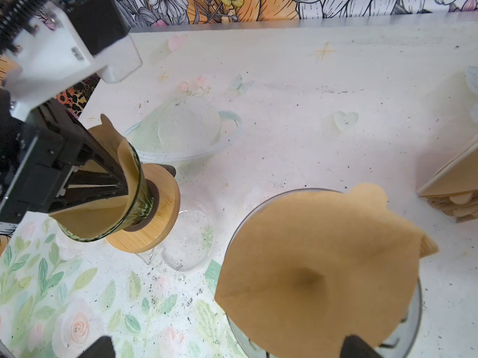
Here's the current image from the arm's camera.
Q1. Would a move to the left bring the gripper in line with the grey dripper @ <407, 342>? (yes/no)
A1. no

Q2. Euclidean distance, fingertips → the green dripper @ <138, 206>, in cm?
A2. Looks like 16.1 cm.

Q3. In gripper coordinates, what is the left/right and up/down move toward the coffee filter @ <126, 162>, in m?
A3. Move 0.081 m left and 0.035 m up.

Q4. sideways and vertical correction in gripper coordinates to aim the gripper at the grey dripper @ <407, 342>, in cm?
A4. Go 9.2 cm right and 2.1 cm down.

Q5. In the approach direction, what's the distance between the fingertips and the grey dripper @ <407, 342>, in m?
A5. That'd be 0.017 m.

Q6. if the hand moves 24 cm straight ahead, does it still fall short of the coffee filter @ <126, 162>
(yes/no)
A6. no

